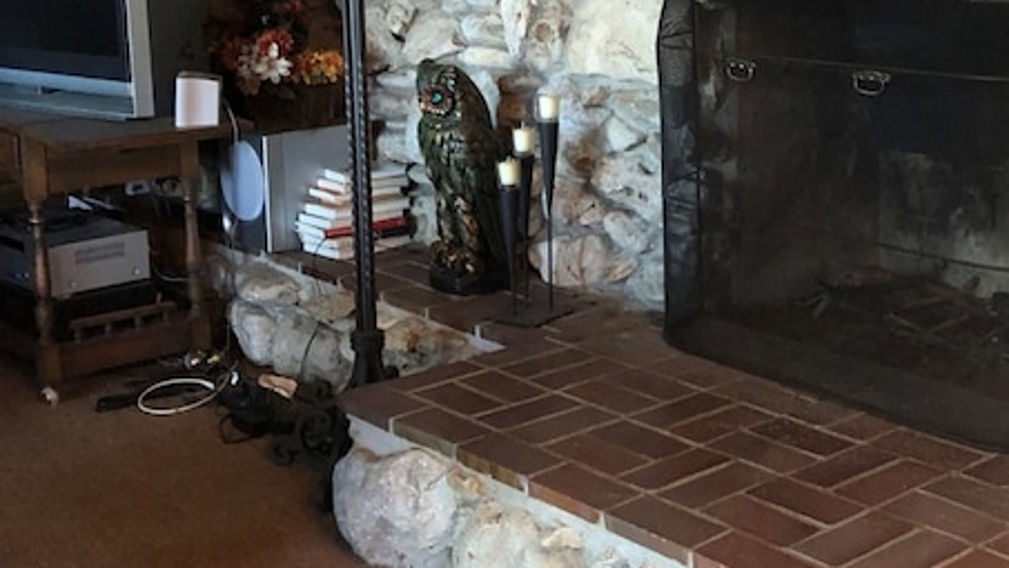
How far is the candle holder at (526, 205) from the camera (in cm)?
309.2
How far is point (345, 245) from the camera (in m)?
3.596
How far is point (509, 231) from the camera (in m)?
3.031
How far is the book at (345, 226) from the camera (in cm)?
361.9
